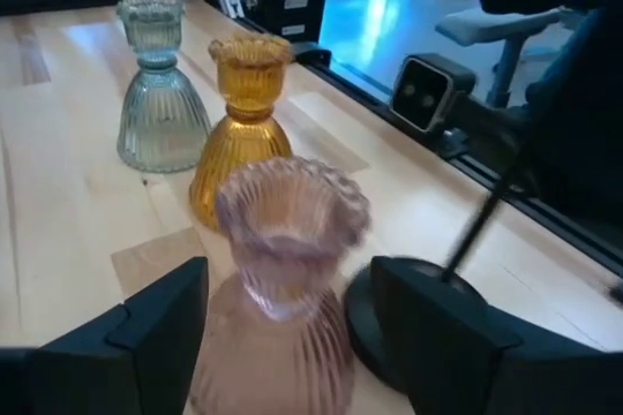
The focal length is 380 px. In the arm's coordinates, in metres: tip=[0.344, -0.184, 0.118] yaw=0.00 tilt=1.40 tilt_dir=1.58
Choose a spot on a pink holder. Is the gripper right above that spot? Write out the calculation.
Pink holder: pixel (283, 277)
Going straight down, the gripper lands at: (292, 276)
Error right in the picture ≈ -0.003 m
Error up in the picture ≈ -0.014 m
Picture right, in the arm's axes = (cos(yaw), sin(yaw)) = (cos(0.00), sin(0.00)) = (1.000, 0.000)
Picture up, in the arm's axes = (-sin(yaw), cos(yaw)) = (0.000, 1.000)
Move = error right · picture right + error up · picture up = -0.003 · (1.000, 0.000) + (-0.014) · (0.000, 1.000) = (-0.003, -0.014) m
Target = tip + move = (0.344, -0.184) + (-0.003, -0.014) = (0.341, -0.198) m
Length of the move = √((-0.003)² + (-0.014)²) = 0.014 m
Lined up (within 0.02 m)? 0.014 < 0.02, so yes
